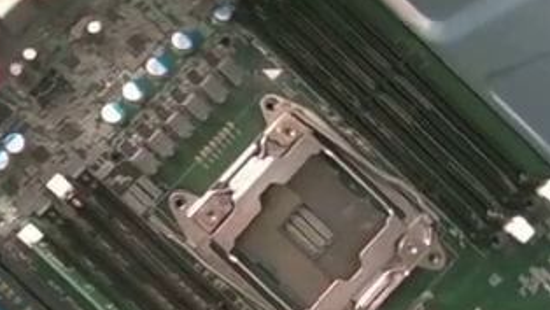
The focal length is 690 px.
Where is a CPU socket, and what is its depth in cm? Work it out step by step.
Location: (305, 225)
Endpoints: (237, 159), (384, 297)
Size in the image = √((384 − 237)² + (297 − 159)²) = 202 px
Physical size ≈ 8.3 cm
Distance = focal length × physical size ÷ size in the image = 690 × 8.3 ÷ 202 = 28.4 cm
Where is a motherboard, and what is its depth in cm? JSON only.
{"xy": [223, 207], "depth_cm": 28.4}
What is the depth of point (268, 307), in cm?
28.6
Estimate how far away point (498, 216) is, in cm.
28.3
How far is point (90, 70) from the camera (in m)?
0.288
